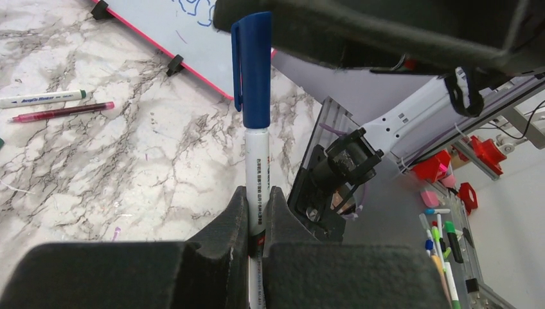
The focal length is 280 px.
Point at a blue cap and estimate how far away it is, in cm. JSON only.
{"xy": [250, 29], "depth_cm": 9.6}
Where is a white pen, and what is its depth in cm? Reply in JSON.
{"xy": [17, 101], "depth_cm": 34.2}
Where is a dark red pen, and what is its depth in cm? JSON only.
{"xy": [36, 116], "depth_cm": 34.5}
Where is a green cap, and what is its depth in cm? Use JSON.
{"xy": [449, 225], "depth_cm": 73.9}
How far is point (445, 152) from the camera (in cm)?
84.2
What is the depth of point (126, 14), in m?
0.492
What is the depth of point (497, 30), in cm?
9.0
